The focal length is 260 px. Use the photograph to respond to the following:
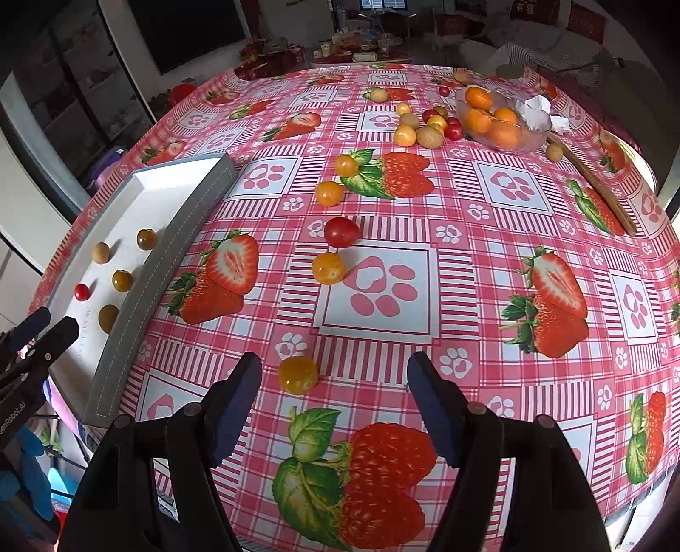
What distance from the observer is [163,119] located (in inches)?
13.42

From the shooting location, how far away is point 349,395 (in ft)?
0.443

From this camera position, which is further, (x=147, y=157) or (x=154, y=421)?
(x=147, y=157)

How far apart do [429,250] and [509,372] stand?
0.097 m

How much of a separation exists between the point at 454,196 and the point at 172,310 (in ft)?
0.819

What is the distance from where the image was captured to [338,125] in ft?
0.935

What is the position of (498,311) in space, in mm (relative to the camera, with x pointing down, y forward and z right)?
(13, 142, 105)

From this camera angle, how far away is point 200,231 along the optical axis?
0.223m

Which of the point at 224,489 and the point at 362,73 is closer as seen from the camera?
the point at 224,489

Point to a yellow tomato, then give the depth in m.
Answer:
(298, 374), 0.128 m

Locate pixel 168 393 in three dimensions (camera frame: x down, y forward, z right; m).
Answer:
(0.073, 0.148, -0.116)

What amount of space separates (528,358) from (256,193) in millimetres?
262

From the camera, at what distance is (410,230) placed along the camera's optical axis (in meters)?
0.184

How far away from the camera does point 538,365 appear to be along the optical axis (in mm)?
119

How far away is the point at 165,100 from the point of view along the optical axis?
4.603 feet

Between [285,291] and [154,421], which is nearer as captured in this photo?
[154,421]

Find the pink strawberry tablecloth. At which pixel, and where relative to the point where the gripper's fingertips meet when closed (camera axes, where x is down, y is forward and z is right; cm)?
(467, 271), offset (-4.9, 3.0, 8.9)

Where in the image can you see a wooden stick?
(597, 186)

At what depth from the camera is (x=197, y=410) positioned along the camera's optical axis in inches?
2.75

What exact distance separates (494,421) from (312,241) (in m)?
0.165
